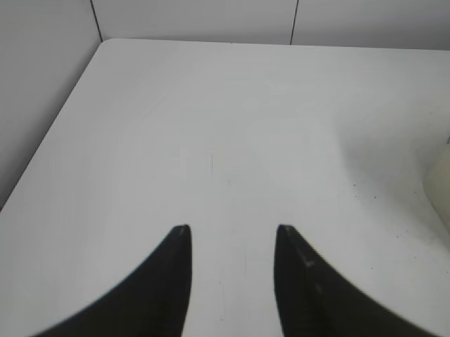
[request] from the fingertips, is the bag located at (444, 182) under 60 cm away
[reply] yes
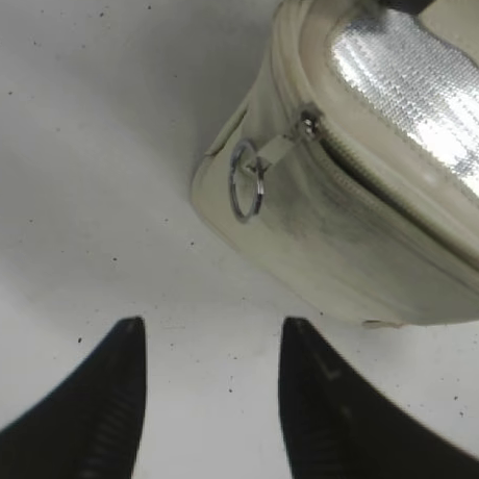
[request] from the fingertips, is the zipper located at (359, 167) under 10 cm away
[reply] yes
